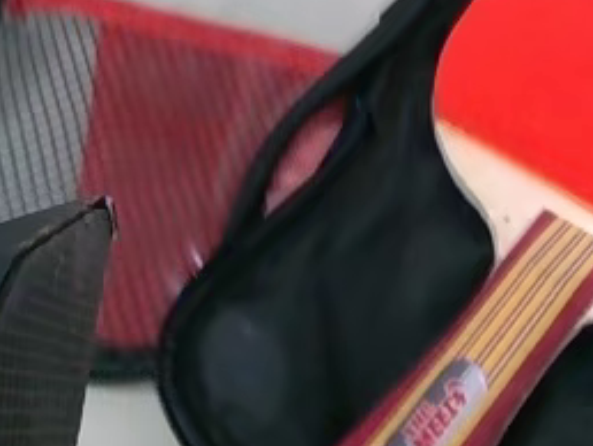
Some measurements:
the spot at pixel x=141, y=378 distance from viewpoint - 25.5 cm.
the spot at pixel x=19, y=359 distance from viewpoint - 7.8 cm.
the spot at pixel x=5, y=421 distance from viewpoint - 7.5 cm.
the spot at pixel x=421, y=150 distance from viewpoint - 26.6 cm.
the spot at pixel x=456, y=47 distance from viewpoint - 27.6 cm.
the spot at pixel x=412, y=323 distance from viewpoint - 24.6 cm.
